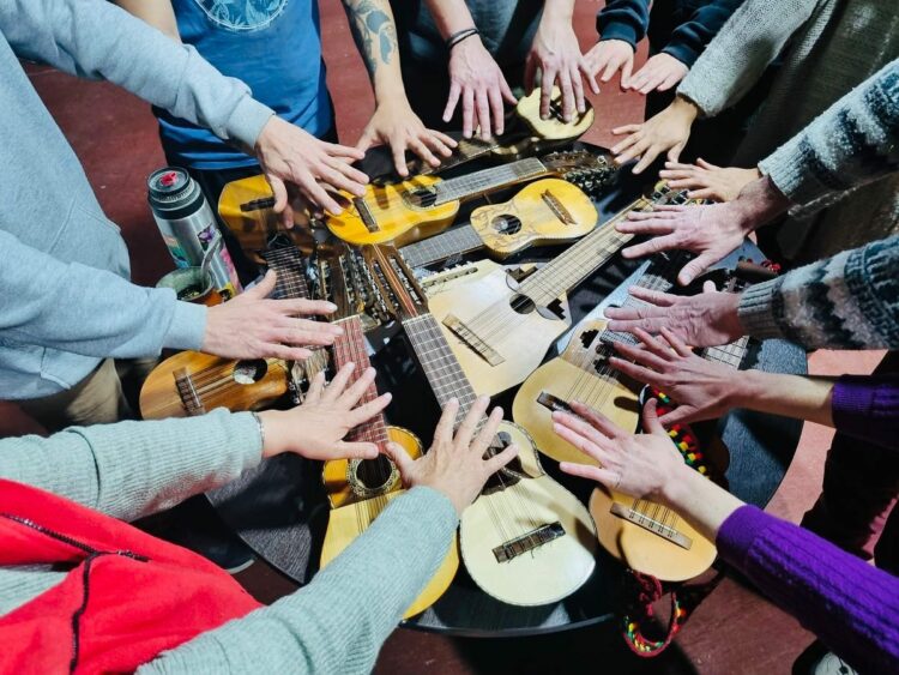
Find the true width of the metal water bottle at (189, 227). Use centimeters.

8.7 centimeters

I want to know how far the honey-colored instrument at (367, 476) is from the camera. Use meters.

0.859 meters

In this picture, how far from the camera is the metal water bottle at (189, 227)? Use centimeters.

104.9 centimeters

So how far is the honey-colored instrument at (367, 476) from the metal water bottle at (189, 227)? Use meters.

0.498 meters

